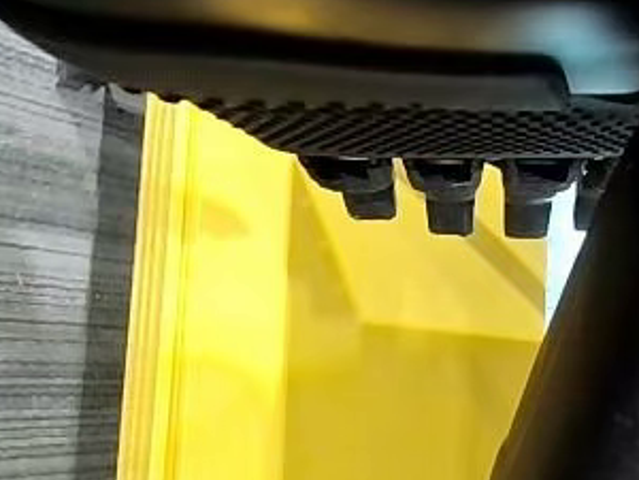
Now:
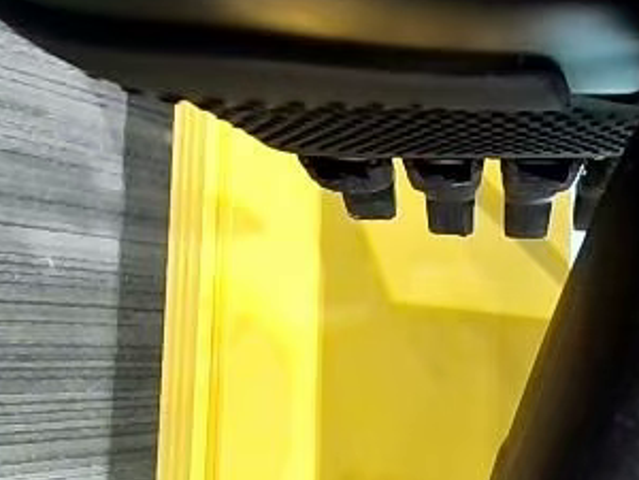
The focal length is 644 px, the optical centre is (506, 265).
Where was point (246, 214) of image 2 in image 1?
[210, 231]
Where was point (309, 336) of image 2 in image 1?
[275, 353]
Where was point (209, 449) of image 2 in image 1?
[169, 467]
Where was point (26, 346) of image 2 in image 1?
out of view
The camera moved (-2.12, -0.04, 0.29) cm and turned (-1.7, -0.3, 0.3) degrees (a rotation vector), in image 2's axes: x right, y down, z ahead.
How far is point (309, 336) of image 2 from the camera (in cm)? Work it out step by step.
In image 1: (275, 353)
Lens distortion: small
Corrected for the turn = (275, 353) rotated by (1.7, 0.3, -0.3) degrees = (280, 335)
Shift in x = 280 - 309 = -29 px
Pixels from centre = 280 - 506 = -226 px
Depth = (focal length * move right - pixels from centre * move ahead) / shift = (644 * (-2.12) - (-226) * 0.29) / (-29) = (-1365.28 - (-65.54)) / (-29) = -1299.74 / (-29) = 44.8 cm
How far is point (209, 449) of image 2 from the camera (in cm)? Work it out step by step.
In image 1: (169, 467)
Lens distortion: small
Corrected for the turn = (169, 467) rotated by (1.7, 0.3, -0.3) degrees = (177, 447)
Shift in x = 177 - 209 = -32 px
Pixels from centre = 177 - 506 = -329 px
Depth = (focal length * move right - pixels from centre * move ahead) / shift = (644 * (-2.12) - (-329) * 0.29) / (-32) = (-1365.28 - (-95.41)) / (-32) = -1269.87 / (-32) = 39.7 cm
